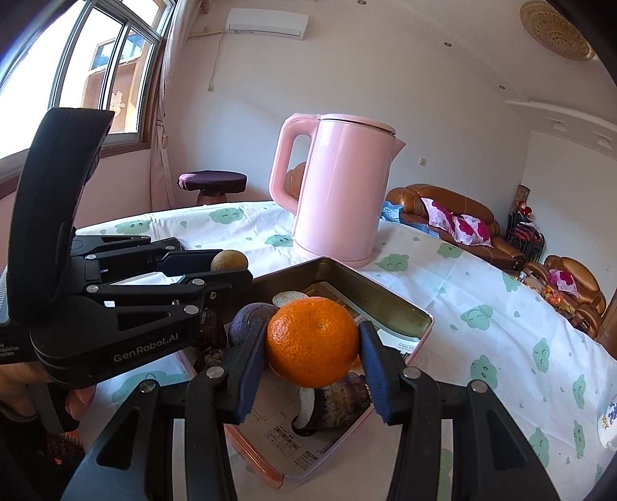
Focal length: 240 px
Q: Between the point at (x=472, y=190) and the point at (x=308, y=252), which is further from where the shot was taken?
A: The point at (x=472, y=190).
Q: how far away is the point at (x=223, y=290) from the point at (x=331, y=89)
A: Approximately 2559 mm.
Q: How far does the camera sit from the point at (x=331, y=89)?
A: Approximately 1927 mm.
Q: How much further away from here is the point at (x=223, y=290) than the point at (x=187, y=328)?
A: Approximately 43 mm.
